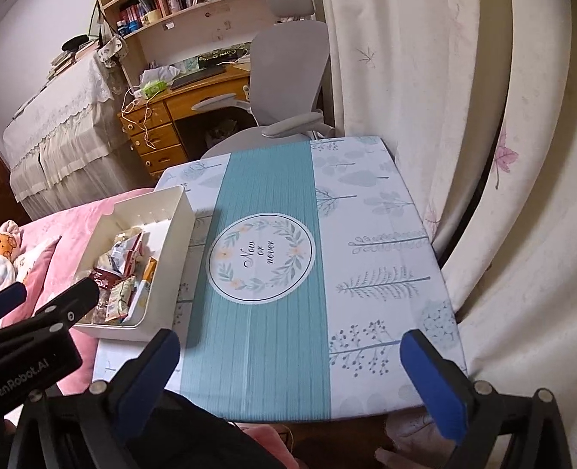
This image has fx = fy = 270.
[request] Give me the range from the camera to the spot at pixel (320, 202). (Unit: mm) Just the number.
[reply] 542
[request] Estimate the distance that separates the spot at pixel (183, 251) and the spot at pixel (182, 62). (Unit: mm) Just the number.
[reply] 1678
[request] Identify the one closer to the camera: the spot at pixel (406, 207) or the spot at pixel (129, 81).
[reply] spot at pixel (406, 207)
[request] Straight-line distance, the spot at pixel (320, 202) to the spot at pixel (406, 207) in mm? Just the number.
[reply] 181
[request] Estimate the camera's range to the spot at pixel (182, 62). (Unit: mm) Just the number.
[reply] 1461
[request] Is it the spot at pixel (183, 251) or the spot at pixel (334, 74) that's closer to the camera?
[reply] spot at pixel (183, 251)
